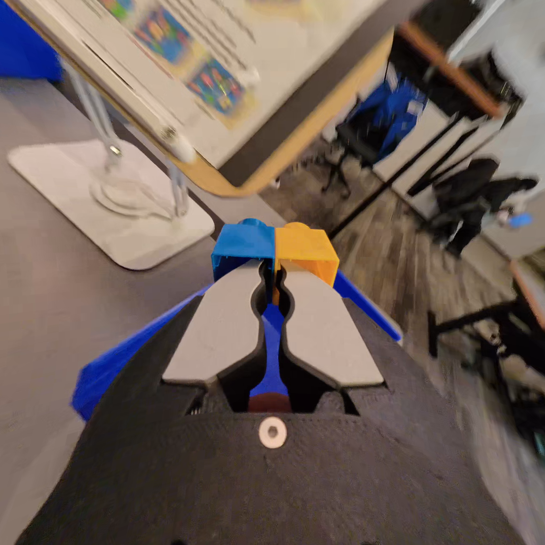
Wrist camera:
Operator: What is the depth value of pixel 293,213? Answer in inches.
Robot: 79.1
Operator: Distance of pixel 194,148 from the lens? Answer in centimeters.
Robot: 20.0
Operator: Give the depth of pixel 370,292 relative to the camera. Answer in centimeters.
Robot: 195.3
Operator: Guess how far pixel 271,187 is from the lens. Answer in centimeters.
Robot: 205.4
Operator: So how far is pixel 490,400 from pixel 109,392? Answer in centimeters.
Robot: 295.7
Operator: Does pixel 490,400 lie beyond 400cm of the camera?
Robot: No.
